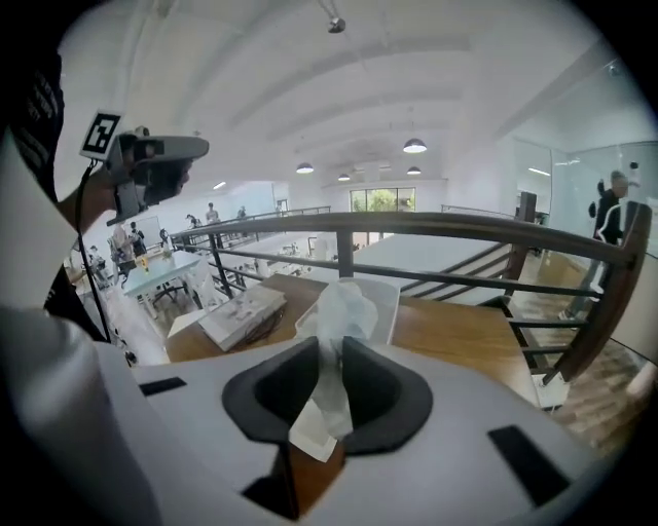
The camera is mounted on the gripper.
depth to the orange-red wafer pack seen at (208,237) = not visible
3D distance between the dark railing seen at (433,224) and the surface at (416,128) = 5.73 metres
